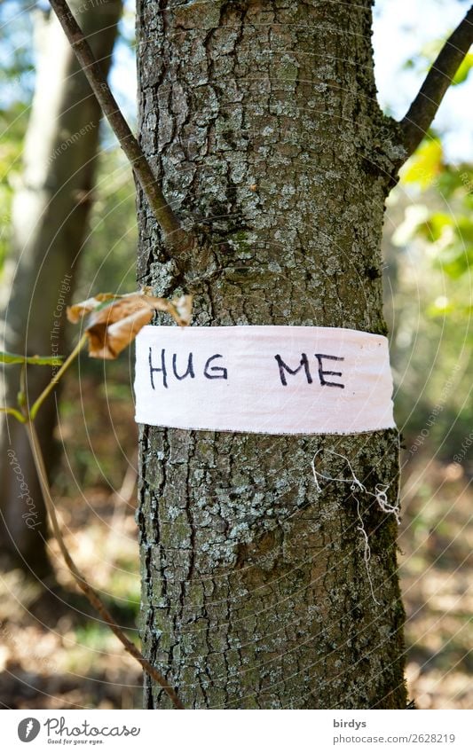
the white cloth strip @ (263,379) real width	0.088 meters
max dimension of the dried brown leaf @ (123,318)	0.101 meters
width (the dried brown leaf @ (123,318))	0.041 meters
